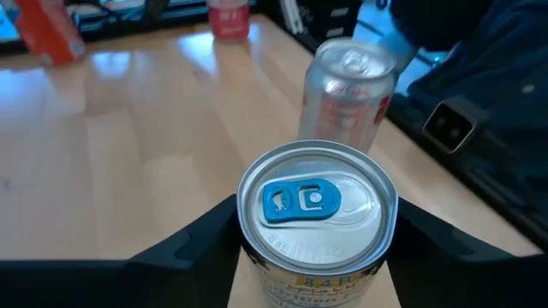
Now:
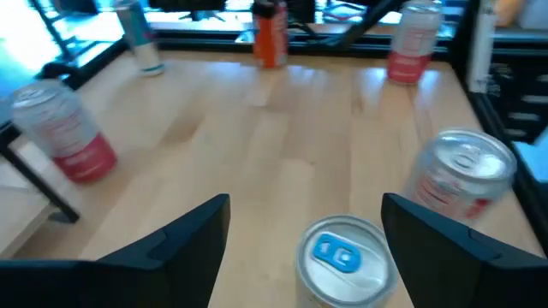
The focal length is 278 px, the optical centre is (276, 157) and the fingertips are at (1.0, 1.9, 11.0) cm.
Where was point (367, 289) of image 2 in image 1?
[368, 222]
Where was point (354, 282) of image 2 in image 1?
[345, 224]
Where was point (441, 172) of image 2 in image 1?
[343, 86]
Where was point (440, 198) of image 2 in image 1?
[350, 113]
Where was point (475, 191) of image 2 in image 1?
[378, 91]
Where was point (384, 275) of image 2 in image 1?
[373, 192]
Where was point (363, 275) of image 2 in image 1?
[350, 208]
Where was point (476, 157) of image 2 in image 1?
[362, 61]
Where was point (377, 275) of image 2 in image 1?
[364, 198]
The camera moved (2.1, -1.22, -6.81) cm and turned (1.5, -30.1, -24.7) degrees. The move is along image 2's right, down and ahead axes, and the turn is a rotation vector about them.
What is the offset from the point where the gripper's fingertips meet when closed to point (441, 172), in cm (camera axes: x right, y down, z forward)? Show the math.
Match in image 1: (343, 86)
Lens distortion: small
With the camera's turn undone = (343, 86) rotated by (-1.5, 30.1, 24.7) degrees = (571, 155)
Parallax in x = 571 - 441 = 130 px
Pixels from centre = 571 - 276 = 295 px
Depth = (focal length · move right - pixels from centre · move ahead) / parallax = (278 · 2.1 - 295 · (-6.81)) / 130 = (583.8 - (-2008.95)) / 130 = 2592.75 / 130 = 19.9 cm
Right of the camera = (x - centre x) · depth / focal length = (441 - 276) · 19.9 / 278 = 11.8 cm
Down from the camera = (y - centre y) · depth / focal length = (172 - 157) · 19.9 / 278 = 1.1 cm
Offset = (right, down, depth) - fingertips = (11.8, 1.1, 19.9) - (1.0, 1.9, 11.0) = (10.8, -0.8, 8.9) cm
Between the fingers? no
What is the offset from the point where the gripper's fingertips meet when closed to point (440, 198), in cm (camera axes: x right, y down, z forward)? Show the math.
Match in image 1: (350, 113)
Lens distortion: small
With the camera's turn undone = (350, 113) rotated by (-1.5, 30.1, 24.7) degrees = (565, 193)
Parallax in x = 565 - 440 = 125 px
Pixels from centre = 565 - 276 = 289 px
Depth = (focal length · move right - pixels from centre · move ahead) / parallax = (278 · 2.1 - 289 · (-6.81)) / 125 = (583.8 - (-1968.09)) / 125 = 2551.89 / 125 = 20.4 cm
Right of the camera ≈ 12.2 cm
Down from the camera ≈ 3.0 cm
Offset = (right, down, depth) - fingertips = (12.2, 3.0, 20.4) - (1.0, 1.9, 11.0) = (11.2, 1.1, 9.4) cm
Between the fingers? no
